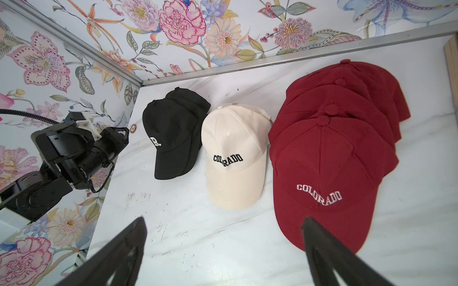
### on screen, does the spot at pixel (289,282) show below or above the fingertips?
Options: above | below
below

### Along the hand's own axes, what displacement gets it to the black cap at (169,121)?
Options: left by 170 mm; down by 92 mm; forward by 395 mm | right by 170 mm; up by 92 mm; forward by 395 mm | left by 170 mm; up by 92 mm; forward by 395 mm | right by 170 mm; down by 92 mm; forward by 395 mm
left by 170 mm; down by 92 mm; forward by 395 mm

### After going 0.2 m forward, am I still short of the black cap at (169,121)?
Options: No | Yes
Yes

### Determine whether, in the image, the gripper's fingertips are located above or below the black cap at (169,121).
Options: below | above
below

